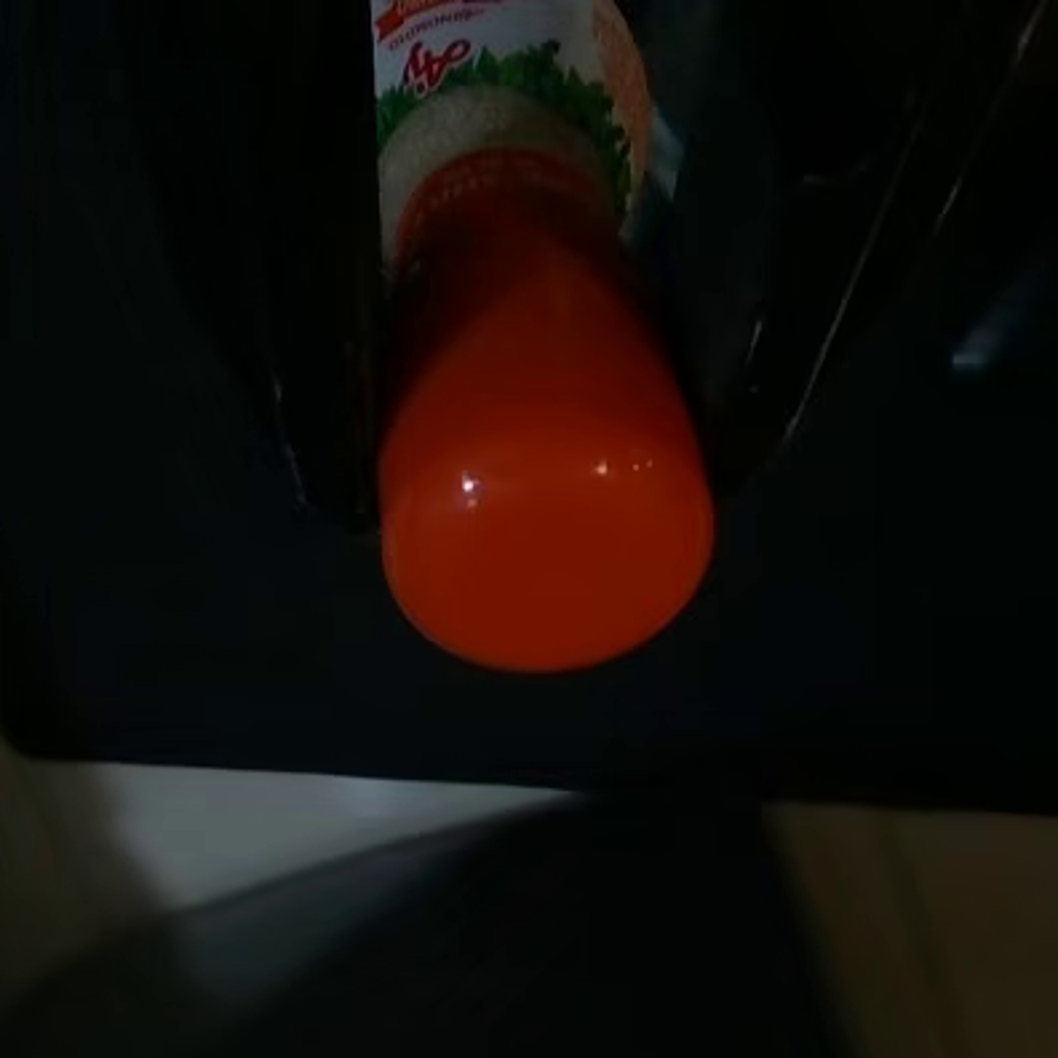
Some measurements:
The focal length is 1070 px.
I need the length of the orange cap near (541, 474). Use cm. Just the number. 4.1
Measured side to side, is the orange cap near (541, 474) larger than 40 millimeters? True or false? false
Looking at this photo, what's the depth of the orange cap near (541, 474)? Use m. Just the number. 0.070
